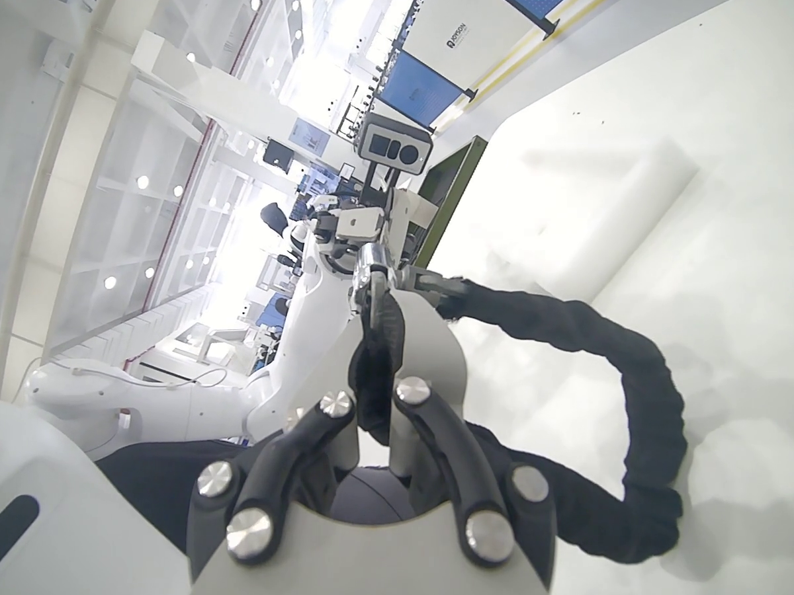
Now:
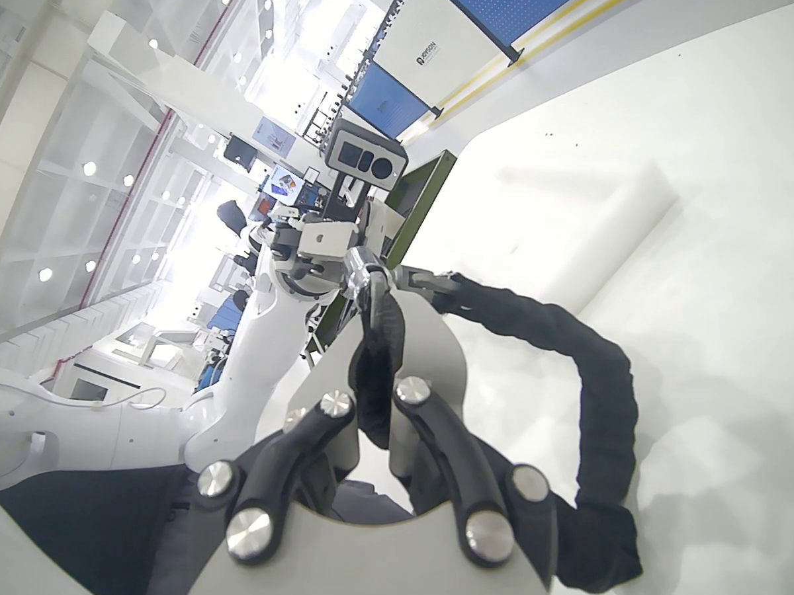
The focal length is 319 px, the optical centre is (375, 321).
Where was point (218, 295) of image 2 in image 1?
[264, 294]
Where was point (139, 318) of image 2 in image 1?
[195, 319]
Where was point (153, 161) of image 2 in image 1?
[199, 171]
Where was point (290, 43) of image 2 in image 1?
[320, 41]
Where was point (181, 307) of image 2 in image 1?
[232, 307]
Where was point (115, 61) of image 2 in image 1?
[158, 78]
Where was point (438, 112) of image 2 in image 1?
[472, 94]
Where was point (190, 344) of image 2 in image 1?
[241, 341]
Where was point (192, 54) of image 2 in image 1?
[228, 63]
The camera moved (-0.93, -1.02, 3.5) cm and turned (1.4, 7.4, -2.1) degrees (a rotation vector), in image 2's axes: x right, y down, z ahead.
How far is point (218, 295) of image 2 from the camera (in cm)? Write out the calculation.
In image 1: (264, 294)
Lens distortion: small
With the camera's turn undone = (264, 294) rotated by (-1.4, -7.4, 2.1) degrees = (217, 296)
Disparity in x = 217 - 218 = -1 px, too small to triangulate
Depth by eye ≈ 622.3 cm
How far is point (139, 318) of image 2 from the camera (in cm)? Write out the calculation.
In image 1: (195, 319)
Lens distortion: too large to triangulate
Depth by eye ≈ 617.0 cm
